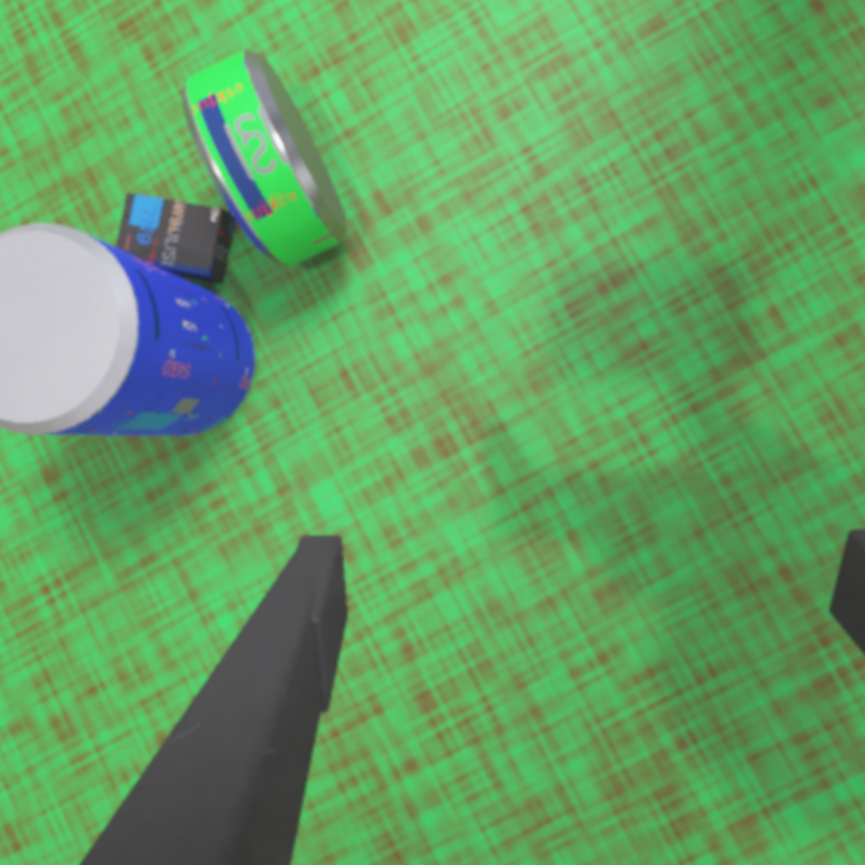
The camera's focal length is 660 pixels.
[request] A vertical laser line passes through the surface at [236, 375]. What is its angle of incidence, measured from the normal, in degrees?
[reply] 90
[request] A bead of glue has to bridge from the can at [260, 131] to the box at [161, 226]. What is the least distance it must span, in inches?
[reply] 0.7
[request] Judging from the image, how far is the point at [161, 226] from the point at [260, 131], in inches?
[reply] 4.1
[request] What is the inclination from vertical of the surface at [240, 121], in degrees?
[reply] 85
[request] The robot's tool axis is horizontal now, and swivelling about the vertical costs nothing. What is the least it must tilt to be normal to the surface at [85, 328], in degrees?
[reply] 90
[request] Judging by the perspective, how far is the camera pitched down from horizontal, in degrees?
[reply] 83
